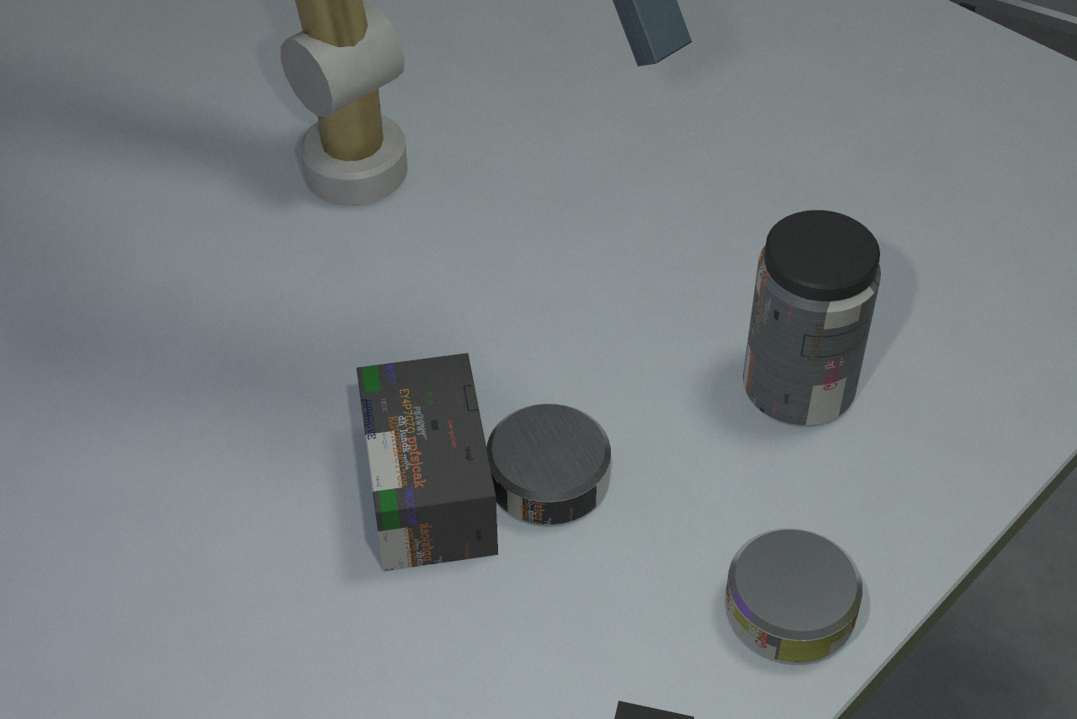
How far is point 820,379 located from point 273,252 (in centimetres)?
44.6

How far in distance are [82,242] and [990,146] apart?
749 millimetres

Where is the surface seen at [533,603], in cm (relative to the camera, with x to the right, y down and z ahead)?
(-0.4, 15.9, 105.3)

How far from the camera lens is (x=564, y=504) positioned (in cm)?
107.4

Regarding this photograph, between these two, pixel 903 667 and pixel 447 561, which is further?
pixel 903 667

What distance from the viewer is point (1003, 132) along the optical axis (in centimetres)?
136.4

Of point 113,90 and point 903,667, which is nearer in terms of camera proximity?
point 113,90

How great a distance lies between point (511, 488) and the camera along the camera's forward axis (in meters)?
1.075

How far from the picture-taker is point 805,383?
1.111 meters

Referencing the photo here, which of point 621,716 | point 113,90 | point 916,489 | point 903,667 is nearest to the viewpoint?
point 621,716

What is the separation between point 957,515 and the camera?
109.8 centimetres

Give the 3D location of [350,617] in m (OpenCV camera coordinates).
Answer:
(-0.122, 0.167, 1.046)

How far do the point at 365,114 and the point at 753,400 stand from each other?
0.379 meters

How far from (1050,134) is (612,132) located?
0.369m

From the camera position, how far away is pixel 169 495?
1.113 m

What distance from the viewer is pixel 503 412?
1161 millimetres

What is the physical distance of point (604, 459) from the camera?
1.088 metres
